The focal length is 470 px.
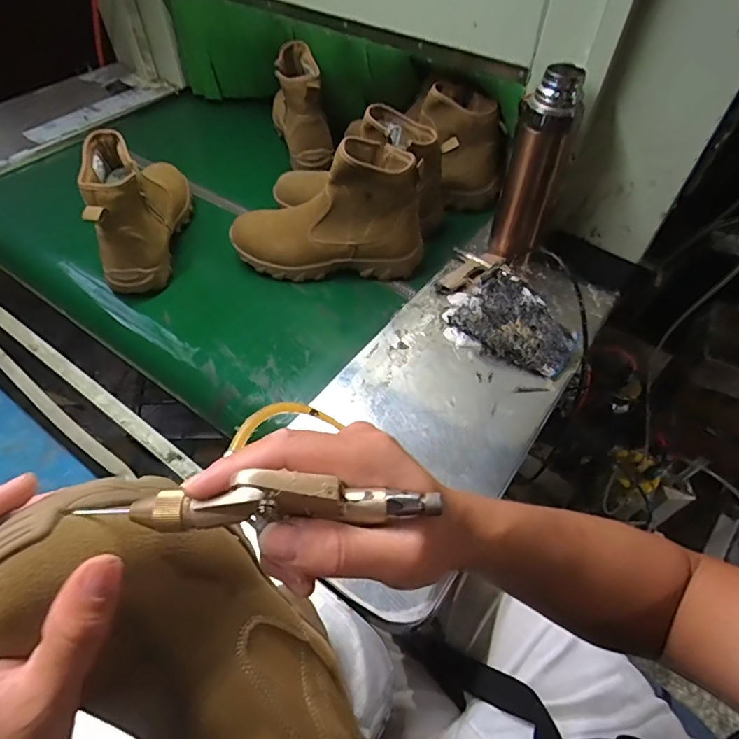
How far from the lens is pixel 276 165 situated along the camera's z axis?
1161mm

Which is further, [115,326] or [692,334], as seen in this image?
[692,334]

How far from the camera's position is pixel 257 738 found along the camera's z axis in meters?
0.230

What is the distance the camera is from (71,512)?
0.673 ft

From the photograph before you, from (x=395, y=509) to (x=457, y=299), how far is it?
1.670 ft

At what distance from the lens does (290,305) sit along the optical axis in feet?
2.261

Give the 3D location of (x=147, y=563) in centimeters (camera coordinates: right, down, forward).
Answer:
(-10.0, 8.7, 21.2)

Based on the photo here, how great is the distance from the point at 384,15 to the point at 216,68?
1.460ft

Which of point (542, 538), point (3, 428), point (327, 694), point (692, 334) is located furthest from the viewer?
point (692, 334)

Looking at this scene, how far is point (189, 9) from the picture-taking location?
965 mm

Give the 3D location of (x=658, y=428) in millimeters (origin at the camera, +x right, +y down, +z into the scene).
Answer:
(695, 142, 1133)

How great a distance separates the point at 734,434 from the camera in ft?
3.525

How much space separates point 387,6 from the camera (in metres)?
0.775

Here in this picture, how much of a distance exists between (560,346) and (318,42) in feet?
2.248

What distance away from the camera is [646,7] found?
51.1cm

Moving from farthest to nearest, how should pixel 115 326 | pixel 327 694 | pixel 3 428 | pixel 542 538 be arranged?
pixel 115 326, pixel 3 428, pixel 327 694, pixel 542 538

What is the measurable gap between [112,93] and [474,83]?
0.902m

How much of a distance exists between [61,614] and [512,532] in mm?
210

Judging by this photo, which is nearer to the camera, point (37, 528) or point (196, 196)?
point (37, 528)

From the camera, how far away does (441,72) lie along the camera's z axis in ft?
2.508

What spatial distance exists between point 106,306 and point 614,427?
44.22 inches

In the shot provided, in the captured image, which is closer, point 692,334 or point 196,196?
point 196,196

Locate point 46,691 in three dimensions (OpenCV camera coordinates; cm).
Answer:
(-12.0, 12.0, 17.6)
